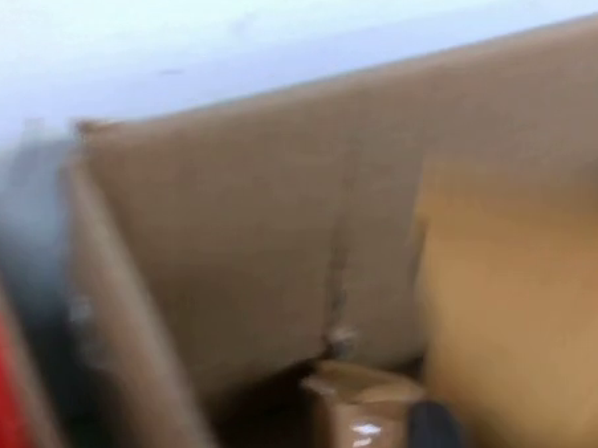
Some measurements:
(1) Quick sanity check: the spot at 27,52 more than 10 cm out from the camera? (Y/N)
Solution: Y.
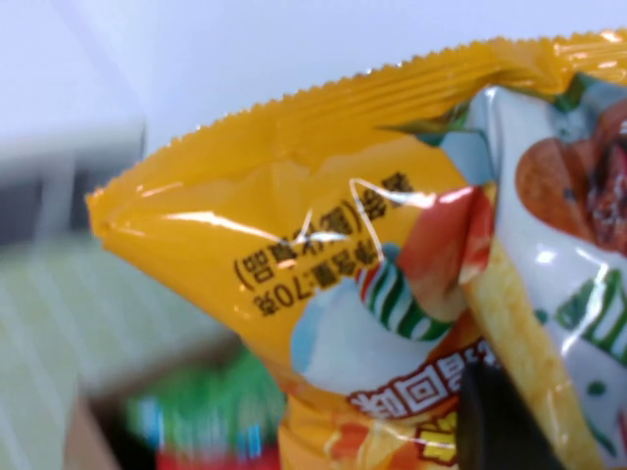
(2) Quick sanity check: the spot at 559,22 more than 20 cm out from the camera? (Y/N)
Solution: Y.
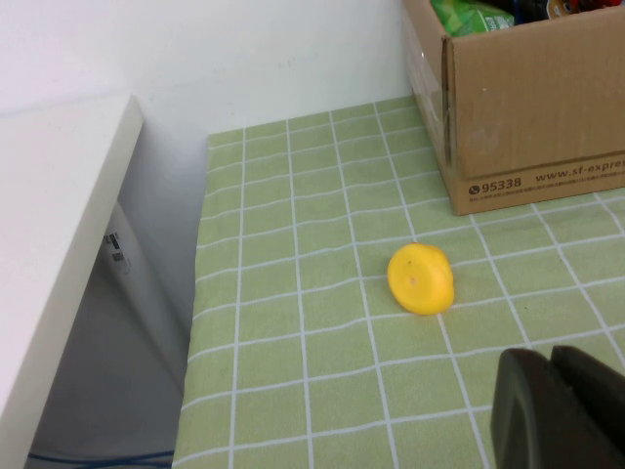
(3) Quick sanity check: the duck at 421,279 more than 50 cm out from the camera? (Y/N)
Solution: N.
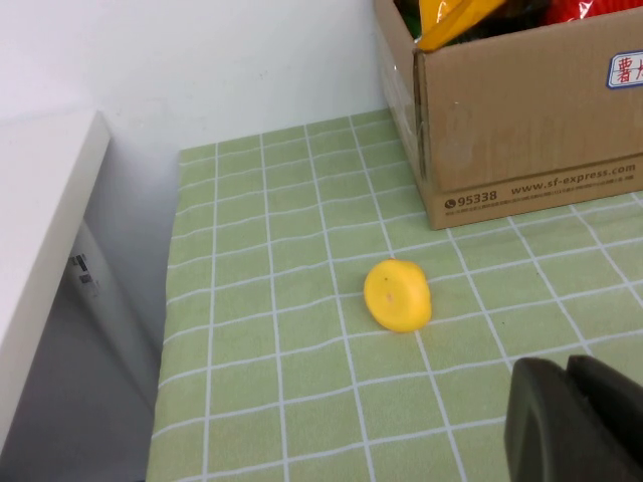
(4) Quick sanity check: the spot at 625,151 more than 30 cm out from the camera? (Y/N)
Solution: Y.
